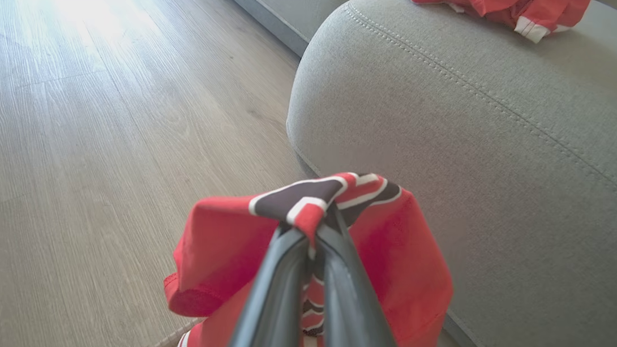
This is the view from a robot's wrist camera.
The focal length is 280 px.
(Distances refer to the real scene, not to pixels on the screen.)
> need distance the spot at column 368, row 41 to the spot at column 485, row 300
About 30.8 cm.
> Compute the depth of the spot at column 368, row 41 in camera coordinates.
About 30.2 cm.
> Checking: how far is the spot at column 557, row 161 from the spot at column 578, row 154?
About 1.6 cm.
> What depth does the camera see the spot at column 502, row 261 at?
About 25.7 cm.
